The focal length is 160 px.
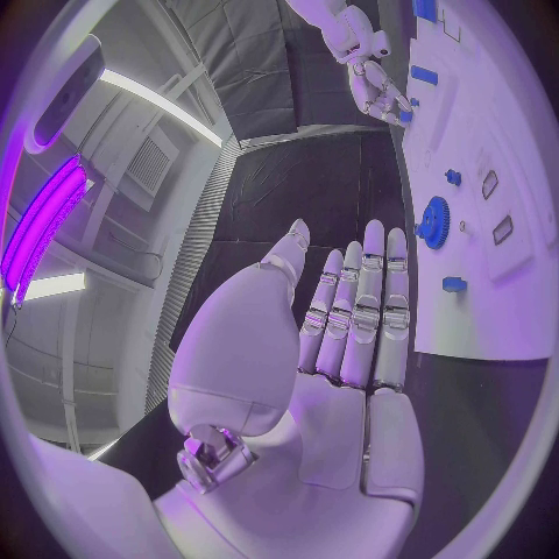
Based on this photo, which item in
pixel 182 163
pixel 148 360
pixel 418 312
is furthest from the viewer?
pixel 182 163

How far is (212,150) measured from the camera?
5.798 ft

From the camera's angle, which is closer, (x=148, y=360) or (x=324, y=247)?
(x=324, y=247)

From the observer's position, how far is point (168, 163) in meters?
1.678

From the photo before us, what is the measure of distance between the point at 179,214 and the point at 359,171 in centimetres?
195.7

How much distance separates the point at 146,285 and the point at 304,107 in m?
2.307

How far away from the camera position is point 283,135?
1.151 m

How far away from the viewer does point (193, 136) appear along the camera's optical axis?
1.909m

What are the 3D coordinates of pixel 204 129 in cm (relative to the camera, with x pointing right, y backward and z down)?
(-90.0, -139.9, -140.9)

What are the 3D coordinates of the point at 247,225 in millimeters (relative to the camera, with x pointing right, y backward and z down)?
(-228, -1010, -297)

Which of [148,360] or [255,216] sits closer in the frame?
[255,216]

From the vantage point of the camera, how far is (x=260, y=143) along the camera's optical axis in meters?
1.211

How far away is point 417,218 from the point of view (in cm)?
22.4

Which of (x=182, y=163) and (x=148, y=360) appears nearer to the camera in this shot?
(x=148, y=360)

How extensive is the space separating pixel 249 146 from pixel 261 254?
96.4cm

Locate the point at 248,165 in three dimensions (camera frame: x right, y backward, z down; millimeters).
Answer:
(-273, -1159, -759)

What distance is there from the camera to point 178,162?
1.811 metres

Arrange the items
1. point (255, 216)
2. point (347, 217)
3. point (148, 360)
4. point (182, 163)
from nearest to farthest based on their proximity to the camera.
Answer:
point (347, 217)
point (255, 216)
point (148, 360)
point (182, 163)

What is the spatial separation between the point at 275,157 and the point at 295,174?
0.839ft

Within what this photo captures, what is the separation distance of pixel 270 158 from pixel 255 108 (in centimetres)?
38.5

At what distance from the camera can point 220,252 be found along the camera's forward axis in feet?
3.519

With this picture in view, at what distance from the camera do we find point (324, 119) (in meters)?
1.055

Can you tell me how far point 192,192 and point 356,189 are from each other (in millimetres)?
1835
